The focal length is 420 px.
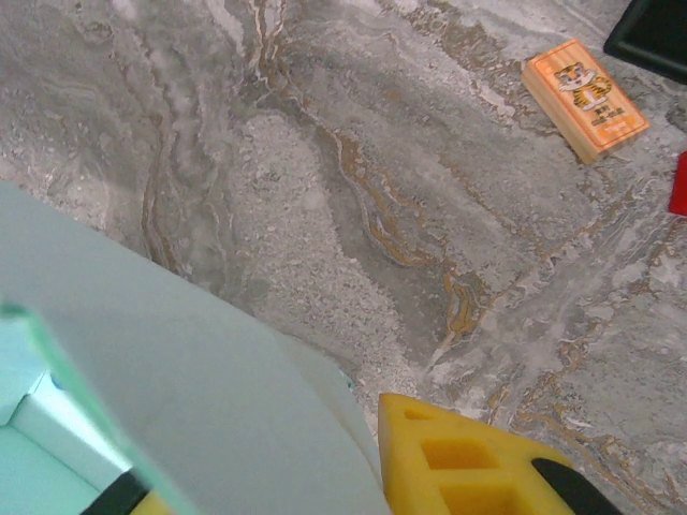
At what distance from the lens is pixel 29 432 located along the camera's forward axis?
0.205 meters

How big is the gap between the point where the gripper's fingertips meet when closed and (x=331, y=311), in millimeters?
112

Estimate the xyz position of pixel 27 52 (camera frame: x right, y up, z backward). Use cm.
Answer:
(-21.3, 13.8, -27.8)

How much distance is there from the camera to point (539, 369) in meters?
0.185

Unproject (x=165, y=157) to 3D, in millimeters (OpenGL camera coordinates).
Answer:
(-104, 58, -242)

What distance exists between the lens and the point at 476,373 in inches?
7.42

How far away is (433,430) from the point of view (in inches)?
2.87

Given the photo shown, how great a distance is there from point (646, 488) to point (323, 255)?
6.66 inches

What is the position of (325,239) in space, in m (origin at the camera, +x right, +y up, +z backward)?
(-0.010, 0.009, -0.215)

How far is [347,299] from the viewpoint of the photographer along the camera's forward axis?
205 mm

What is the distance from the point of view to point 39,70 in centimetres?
27.3

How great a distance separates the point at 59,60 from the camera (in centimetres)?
27.3

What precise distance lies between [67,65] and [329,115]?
182 mm

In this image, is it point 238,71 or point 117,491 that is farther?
point 238,71

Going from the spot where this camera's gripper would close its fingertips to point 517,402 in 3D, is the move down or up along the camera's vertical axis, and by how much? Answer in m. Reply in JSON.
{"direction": "down", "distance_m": 0.028}

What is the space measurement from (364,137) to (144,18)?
0.175 meters

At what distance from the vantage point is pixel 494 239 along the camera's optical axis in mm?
204

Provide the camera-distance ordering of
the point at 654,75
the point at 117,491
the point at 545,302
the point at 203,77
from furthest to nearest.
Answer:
the point at 203,77
the point at 654,75
the point at 545,302
the point at 117,491

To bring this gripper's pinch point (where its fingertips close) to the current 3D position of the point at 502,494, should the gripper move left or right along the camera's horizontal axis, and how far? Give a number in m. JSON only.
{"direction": "right", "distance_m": 0.021}

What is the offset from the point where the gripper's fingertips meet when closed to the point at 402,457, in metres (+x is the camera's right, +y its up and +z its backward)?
(0.008, 0.005, 0.029)

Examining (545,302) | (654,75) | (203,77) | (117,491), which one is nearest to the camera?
(117,491)

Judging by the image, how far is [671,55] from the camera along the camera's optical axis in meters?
0.207

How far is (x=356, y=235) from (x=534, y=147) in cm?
10.2

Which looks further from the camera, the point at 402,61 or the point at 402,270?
the point at 402,61

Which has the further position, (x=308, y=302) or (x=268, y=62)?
(x=268, y=62)

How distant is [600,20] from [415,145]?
0.410 ft

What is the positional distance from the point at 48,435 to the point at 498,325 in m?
0.223
